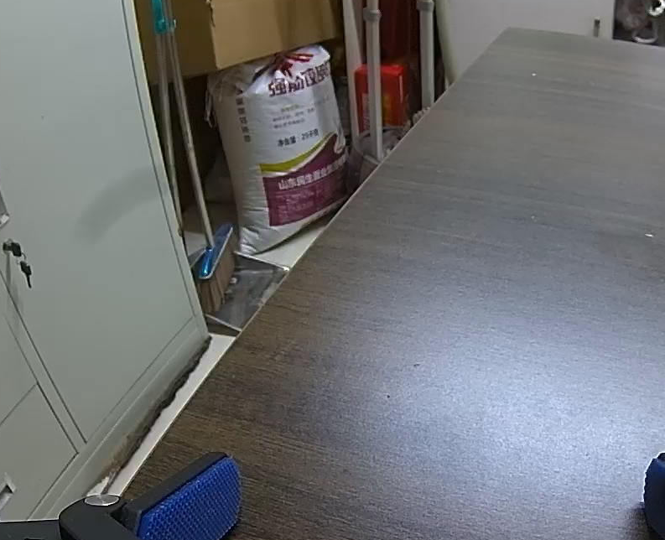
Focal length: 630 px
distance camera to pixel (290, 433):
6.9in
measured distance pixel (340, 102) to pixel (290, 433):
64.3in
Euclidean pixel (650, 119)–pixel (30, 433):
38.6in
